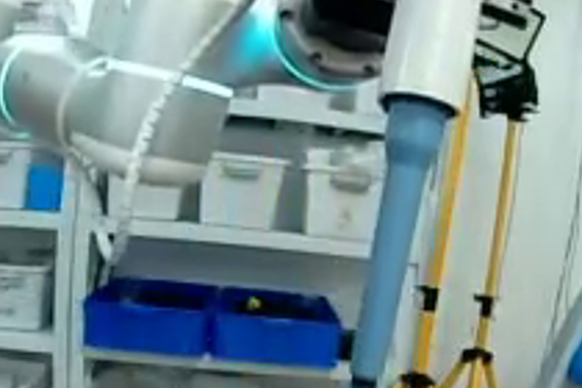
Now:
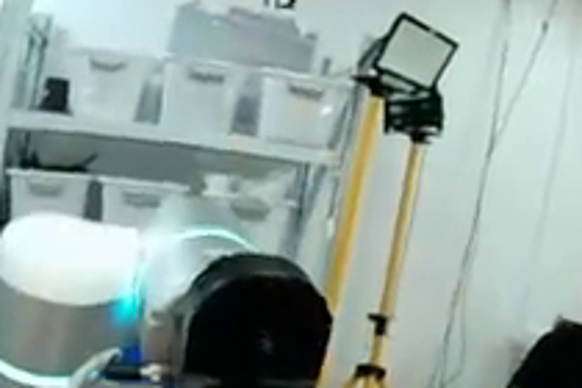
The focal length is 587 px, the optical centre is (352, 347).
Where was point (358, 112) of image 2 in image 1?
hidden
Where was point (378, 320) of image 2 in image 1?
[483, 301]
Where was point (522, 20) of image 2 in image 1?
out of view
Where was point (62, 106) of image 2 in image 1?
hidden
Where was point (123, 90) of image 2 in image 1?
hidden
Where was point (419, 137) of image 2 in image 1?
[516, 115]
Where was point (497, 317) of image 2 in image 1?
out of view
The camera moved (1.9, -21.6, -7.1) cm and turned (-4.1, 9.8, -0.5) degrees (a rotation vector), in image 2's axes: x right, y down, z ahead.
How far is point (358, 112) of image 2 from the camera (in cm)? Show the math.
Match in image 1: hidden, so can't triangulate
Estimated depth ≈ 184.3 cm
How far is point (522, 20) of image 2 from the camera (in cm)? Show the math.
Match in image 1: out of view, so can't triangulate
Estimated depth ≈ 246.6 cm
